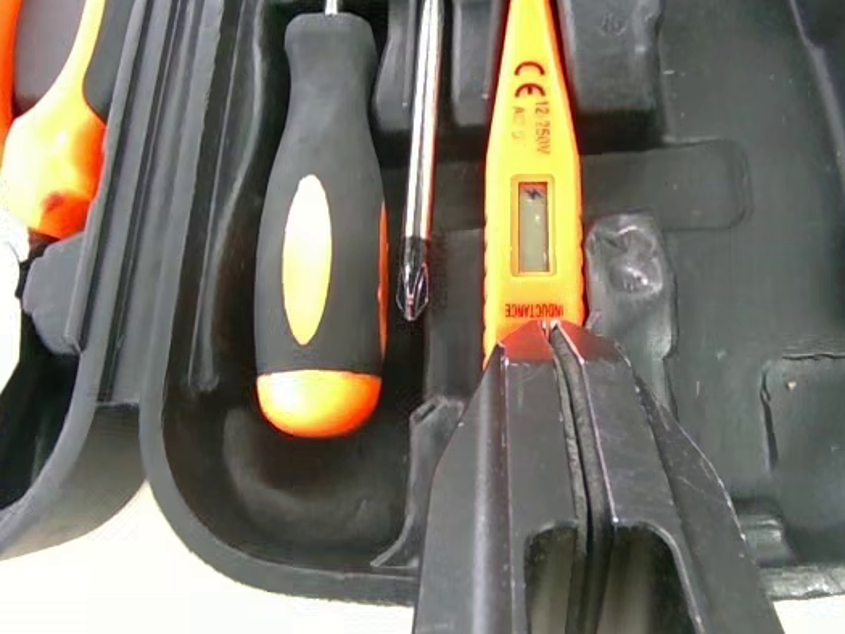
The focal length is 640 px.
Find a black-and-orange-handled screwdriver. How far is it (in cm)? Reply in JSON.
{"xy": [321, 269], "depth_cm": 11.0}
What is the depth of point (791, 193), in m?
0.123
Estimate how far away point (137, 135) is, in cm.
12.0
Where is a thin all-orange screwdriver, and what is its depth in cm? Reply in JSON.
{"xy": [531, 197], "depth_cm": 11.2}
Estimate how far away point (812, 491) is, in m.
0.104
